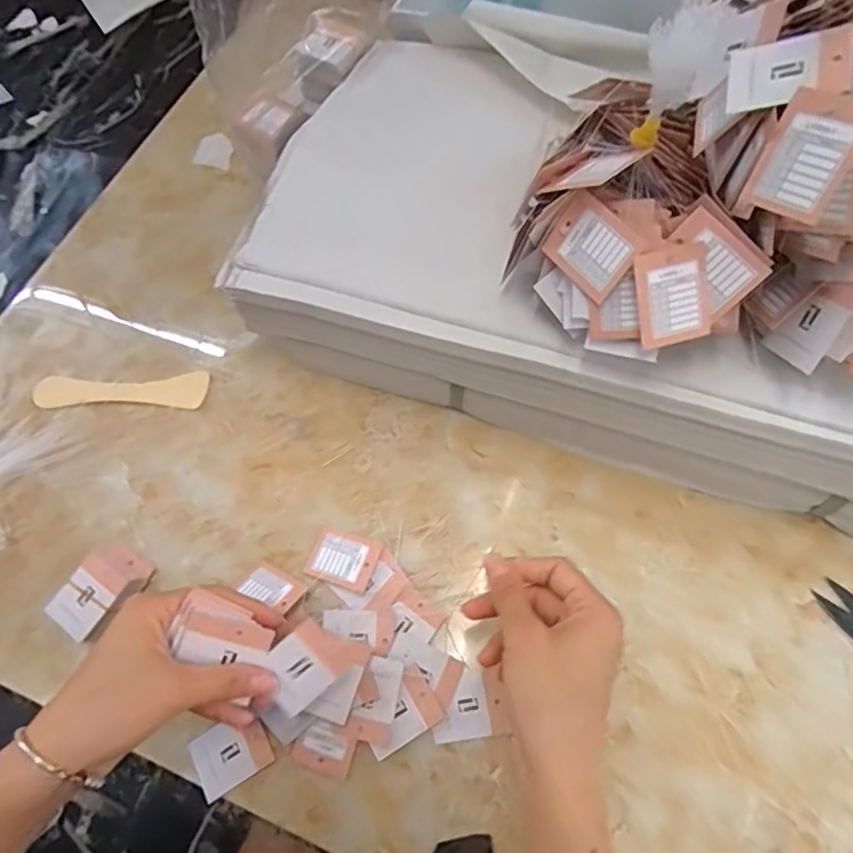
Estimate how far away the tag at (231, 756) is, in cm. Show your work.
Opposite edges: (197, 778), (265, 732)
Actual size ~ 5.3 cm
Apparent size = sqrt((265 - 197)**2 + (778 - 732)**2) = 82 px
Focal length ~ 590 px
Distance = focal length * actual size / apparent size = 590 * 5.3 / 82 = 38.1 cm
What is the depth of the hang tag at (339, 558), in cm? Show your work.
Opposite edges: (313, 549), (373, 572)
Actual size ~ 4.7 cm
Apparent size = sqrt((373 - 313)**2 + (572 - 549)**2) = 64 px
Distance = focal length * actual size / apparent size = 590 * 4.7 / 64 = 43.3 cm
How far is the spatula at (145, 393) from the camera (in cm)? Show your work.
Opposite edges: (33, 389), (208, 389)
Actual size ~ 15.2 cm
Apparent size = 208 - 33 = 175 px
Distance = focal length * actual size / apparent size = 590 * 15.2 / 175 = 51.2 cm
